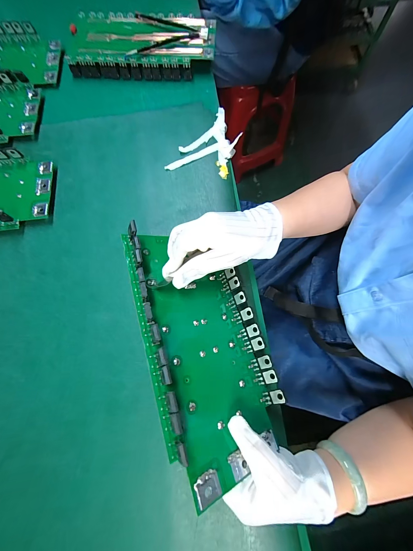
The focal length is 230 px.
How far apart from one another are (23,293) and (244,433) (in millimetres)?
366

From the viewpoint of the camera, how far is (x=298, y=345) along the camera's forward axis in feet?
1.31

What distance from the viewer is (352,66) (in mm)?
1258

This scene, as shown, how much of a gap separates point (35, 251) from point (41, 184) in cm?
11.2

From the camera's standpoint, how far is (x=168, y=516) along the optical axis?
0.28m

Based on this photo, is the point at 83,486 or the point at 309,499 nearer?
the point at 309,499

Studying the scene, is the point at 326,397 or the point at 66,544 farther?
the point at 326,397

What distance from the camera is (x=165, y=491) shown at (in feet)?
0.96

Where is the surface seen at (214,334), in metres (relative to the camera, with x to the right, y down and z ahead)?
(0.012, 0.074, 0.297)

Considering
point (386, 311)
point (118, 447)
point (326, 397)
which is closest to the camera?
point (386, 311)

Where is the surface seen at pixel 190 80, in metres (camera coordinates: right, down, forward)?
(-0.028, -0.391, 0.461)

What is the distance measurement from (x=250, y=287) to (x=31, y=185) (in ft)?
1.30

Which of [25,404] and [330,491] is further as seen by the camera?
[25,404]

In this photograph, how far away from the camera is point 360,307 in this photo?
30.0cm

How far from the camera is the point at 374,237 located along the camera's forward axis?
0.948 feet

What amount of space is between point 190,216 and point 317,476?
371 millimetres

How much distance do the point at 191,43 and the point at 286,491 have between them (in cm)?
70.1

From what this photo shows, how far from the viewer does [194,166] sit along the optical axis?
41.1 centimetres

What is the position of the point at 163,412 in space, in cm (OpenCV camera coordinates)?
(-3.9, 13.1, 22.9)

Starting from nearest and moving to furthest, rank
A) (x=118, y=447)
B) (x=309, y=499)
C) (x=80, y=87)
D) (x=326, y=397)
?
(x=309, y=499)
(x=118, y=447)
(x=326, y=397)
(x=80, y=87)

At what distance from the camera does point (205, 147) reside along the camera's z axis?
0.42 meters

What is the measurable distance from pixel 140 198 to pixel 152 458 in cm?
37.9

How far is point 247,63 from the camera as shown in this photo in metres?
0.69
